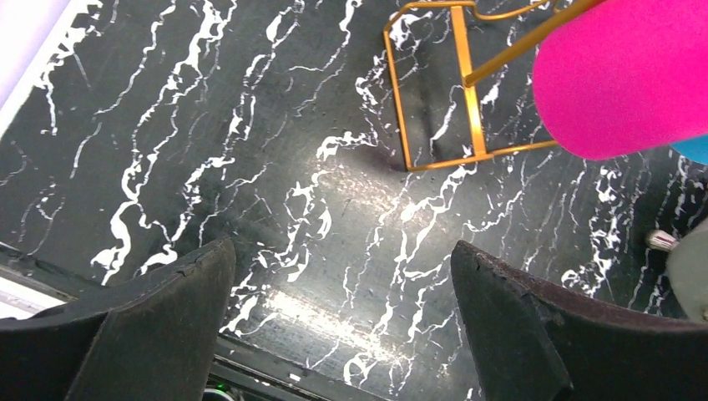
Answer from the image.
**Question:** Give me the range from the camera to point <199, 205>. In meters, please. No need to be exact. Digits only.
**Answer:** 0.33

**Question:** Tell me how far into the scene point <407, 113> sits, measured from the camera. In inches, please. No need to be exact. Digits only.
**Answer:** 15

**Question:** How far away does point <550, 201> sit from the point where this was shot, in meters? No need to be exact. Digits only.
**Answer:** 0.42

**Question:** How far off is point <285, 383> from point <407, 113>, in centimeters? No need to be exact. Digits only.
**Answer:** 30

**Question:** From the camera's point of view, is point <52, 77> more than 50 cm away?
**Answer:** no

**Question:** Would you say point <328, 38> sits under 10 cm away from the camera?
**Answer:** no

